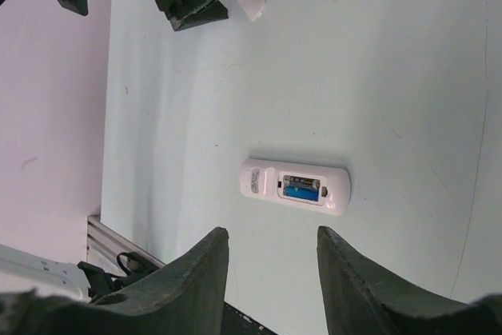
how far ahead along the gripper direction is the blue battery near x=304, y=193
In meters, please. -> 0.13 meters
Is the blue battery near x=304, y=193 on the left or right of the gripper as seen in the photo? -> right
